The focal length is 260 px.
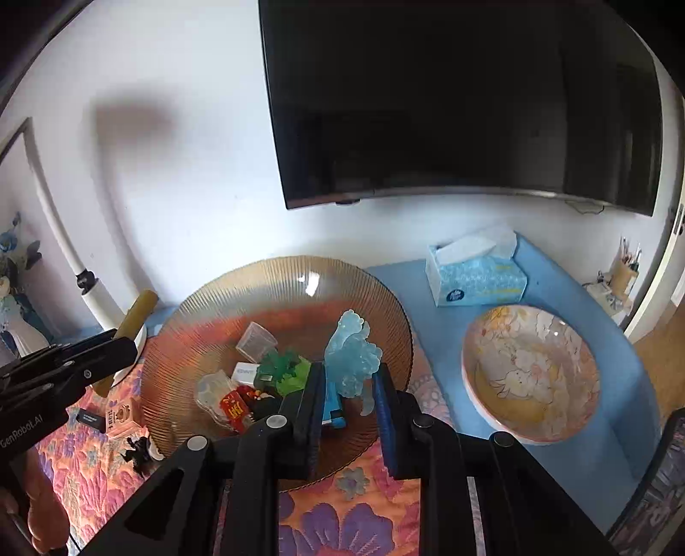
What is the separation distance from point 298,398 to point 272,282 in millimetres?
250

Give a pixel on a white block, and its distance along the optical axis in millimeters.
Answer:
(246, 371), 254 millimeters

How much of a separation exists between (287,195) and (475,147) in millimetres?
208

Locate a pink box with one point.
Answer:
(120,417)

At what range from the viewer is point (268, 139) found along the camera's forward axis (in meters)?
0.28

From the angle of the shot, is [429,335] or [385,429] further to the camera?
[429,335]

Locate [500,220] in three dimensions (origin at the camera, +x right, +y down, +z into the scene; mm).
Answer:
(278, -148, 399)

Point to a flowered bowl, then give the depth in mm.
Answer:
(531, 372), 244 mm

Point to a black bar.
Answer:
[90, 419]

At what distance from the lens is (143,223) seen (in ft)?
1.00

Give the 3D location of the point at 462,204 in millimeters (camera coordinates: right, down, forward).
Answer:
(188, -159, 375)

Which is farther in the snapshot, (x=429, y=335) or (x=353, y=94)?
(x=429, y=335)

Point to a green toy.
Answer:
[285, 370]

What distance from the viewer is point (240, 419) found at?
0.699 feet

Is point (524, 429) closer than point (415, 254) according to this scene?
Yes

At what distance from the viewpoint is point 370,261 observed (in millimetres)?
422

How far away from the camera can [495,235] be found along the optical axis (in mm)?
304

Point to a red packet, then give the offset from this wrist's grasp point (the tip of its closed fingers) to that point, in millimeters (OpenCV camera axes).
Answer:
(233, 409), offset (-107, 64, 90)

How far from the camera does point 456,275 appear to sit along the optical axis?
31.8cm

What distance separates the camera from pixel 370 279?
0.28m

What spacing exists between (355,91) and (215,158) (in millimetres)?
206

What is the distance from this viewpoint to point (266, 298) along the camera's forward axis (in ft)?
1.08

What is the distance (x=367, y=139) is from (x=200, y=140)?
221mm
